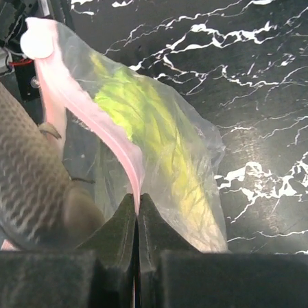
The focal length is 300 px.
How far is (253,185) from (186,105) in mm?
148

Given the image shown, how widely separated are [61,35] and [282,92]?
1.122 feet

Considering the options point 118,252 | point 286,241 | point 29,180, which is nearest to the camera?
point 118,252

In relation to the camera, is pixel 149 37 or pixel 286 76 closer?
pixel 286 76

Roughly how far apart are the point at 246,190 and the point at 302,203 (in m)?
0.074

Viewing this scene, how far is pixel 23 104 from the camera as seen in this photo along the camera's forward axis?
48.4 cm

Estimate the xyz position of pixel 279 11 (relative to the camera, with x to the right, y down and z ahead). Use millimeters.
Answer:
(174, -198, 422)

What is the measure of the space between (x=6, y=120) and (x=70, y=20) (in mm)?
399

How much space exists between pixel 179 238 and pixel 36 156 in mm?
86

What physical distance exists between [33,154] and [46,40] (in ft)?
0.202

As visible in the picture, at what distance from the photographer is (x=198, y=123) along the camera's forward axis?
436 millimetres

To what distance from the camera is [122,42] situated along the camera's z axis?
45.9 centimetres

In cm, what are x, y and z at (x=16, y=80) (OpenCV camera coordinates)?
(-22.9, -12.2, 48.6)

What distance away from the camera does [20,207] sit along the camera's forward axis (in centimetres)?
12.9

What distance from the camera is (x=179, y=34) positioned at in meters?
0.445

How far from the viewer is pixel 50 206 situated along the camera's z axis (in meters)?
0.138

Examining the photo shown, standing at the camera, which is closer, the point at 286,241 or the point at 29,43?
the point at 29,43

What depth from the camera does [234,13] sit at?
0.432 meters

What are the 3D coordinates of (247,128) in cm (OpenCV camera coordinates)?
(13.0, -3.6, 42.5)

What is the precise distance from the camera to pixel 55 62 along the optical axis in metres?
0.154

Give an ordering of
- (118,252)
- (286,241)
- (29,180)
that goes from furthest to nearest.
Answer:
(286,241), (29,180), (118,252)

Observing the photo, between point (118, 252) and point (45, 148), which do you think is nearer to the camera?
point (118, 252)

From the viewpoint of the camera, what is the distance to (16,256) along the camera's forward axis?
0.108ft
